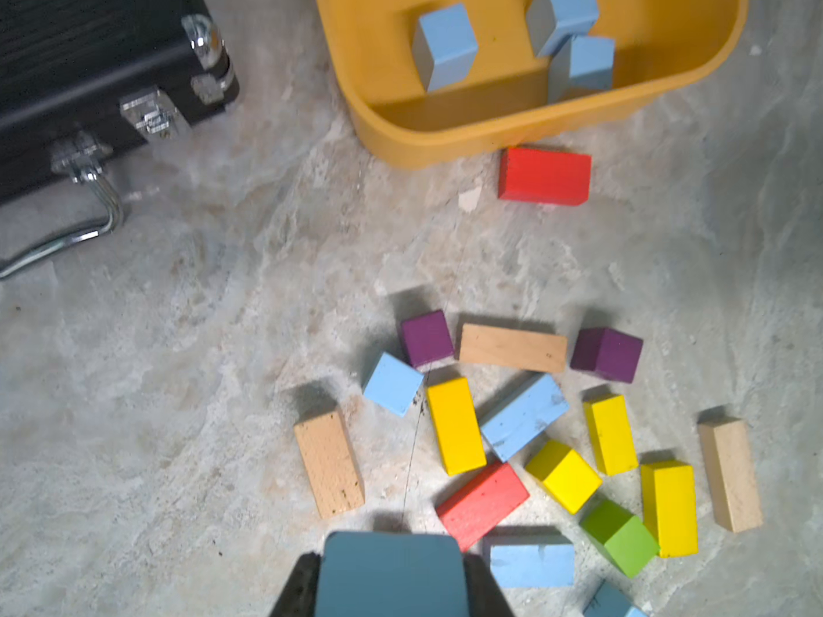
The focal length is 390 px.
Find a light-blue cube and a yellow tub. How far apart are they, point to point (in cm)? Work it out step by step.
Light-blue cube: pixel (445, 45), depth ~ 24.6 cm
Yellow tub: pixel (677, 31), depth ~ 26.5 cm
Offset in the image plane ~ 16.2 cm
Depth offset = 26.5 - 24.6 = 1.9 cm
Straight-line distance = sqrt(offset in the image plane**2 + depth offset**2) = sqrt(16.2**2 + 1.9**2) = 16.3 cm
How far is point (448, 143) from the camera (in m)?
0.215
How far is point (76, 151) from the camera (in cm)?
22.6
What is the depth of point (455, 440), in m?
0.269
